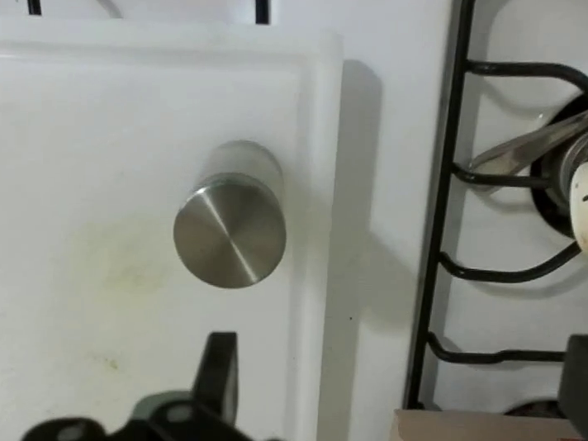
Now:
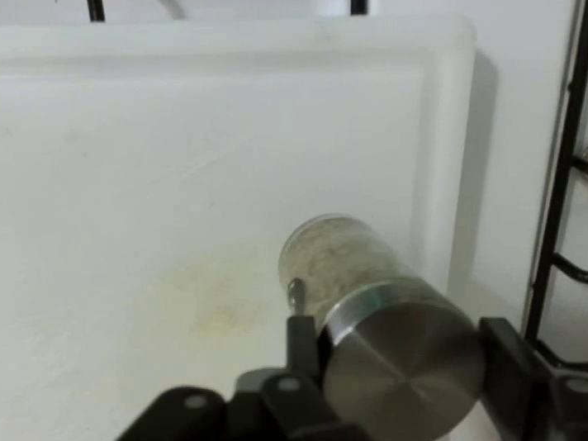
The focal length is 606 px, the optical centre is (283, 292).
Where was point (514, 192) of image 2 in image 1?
[402, 191]
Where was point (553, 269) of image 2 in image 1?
[439, 267]
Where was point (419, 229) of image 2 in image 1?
[301, 212]
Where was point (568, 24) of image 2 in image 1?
[443, 47]
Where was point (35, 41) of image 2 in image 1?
out of view
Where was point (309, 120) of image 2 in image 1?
[204, 109]
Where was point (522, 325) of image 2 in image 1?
[415, 316]
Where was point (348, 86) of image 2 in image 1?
[237, 82]
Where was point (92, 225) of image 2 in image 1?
[21, 185]
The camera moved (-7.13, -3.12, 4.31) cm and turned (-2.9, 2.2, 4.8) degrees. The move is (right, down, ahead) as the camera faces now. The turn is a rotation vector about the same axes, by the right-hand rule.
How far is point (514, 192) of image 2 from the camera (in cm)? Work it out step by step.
In image 1: (402, 191)
Lens distortion: small
Corrected for the turn = (402, 191) rotated by (2.9, -2.2, -4.8) degrees = (369, 151)
Parallax in x = 369 - 514 = -145 px
Pixels from centre = 369 - 283 = 86 px
Depth = (focal length · move right - pixels from centre · move ahead) / parallax = (606 · (-7.13) - 86 · 4.31) / (-145) = (-4320.78 - 370.66) / (-145) = -4691.44 / (-145) = 32.4 cm
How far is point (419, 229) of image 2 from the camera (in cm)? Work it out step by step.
In image 1: (301, 212)
Lens distortion: small
Corrected for the turn = (301, 212) rotated by (2.9, -2.2, -4.8) degrees = (270, 180)
Parallax in x = 270 - 419 = -149 px
Pixels from centre = 270 - 283 = -13 px
Depth = (focal length · move right - pixels from centre · move ahead) / parallax = (606 · (-7.13) - (-13) · 4.31) / (-149) = (-4320.78 - (-56.03)) / (-149) = -4264.75 / (-149) = 28.6 cm
